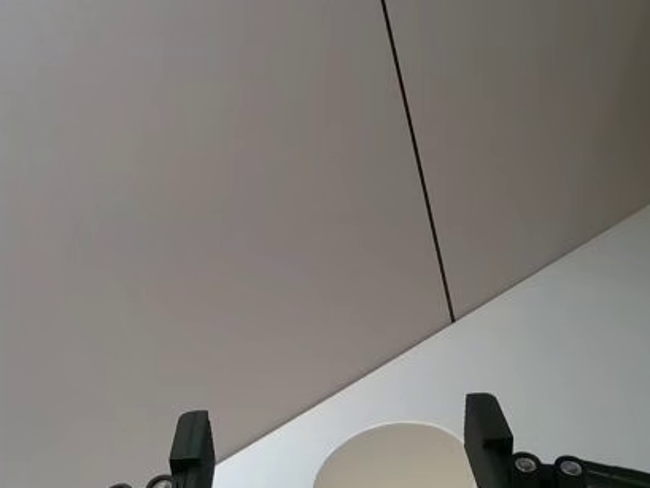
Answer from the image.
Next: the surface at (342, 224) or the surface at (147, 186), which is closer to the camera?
the surface at (147, 186)
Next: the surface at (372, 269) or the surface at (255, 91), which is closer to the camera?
the surface at (255, 91)
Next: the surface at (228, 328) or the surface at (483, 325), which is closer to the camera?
the surface at (228, 328)
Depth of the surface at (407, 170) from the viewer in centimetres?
58.0 centimeters
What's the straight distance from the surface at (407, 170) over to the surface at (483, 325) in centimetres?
17.5 centimeters
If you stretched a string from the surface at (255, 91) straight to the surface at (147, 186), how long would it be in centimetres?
11.3 centimeters
